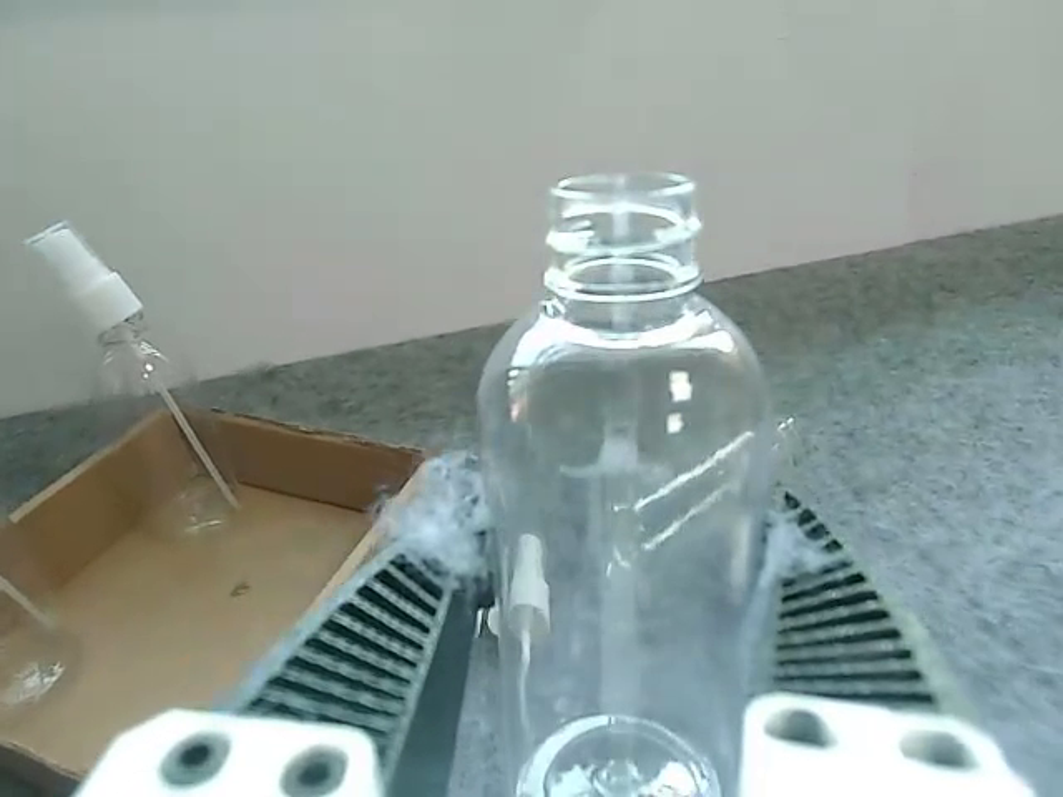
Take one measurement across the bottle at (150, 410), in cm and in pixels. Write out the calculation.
Physical size ≈ 14.4 cm
Endpoints: (58, 225), (209, 526)
Size in pixels = √((209 - 58)² + (526 - 225)²) = 337 px
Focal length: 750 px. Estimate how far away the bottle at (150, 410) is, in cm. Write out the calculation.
Depth = focal length × physical size / size in pixels = 750 × 14.4 / 337 = 32.0 cm
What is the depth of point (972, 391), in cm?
39.5
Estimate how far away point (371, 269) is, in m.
0.46
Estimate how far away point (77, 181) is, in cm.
39.2
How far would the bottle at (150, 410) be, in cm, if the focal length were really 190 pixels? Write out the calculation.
Depth = focal length × physical size / size in pixels = 190 × 14.4 / 337 = 8.1 cm
